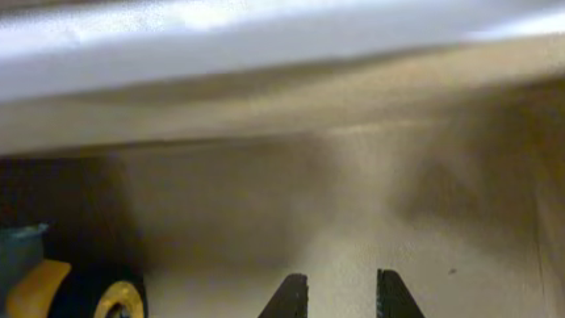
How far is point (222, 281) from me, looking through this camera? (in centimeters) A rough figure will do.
14 centimeters from the camera.

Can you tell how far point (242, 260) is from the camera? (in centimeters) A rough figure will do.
That's 13 centimeters.

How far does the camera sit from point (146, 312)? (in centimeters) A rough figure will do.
Depth: 14 centimeters.

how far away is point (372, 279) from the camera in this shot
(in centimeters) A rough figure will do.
Depth: 12 centimeters.

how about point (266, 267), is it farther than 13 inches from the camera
Nope

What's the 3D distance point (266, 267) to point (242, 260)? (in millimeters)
My estimate is 8 millimeters.

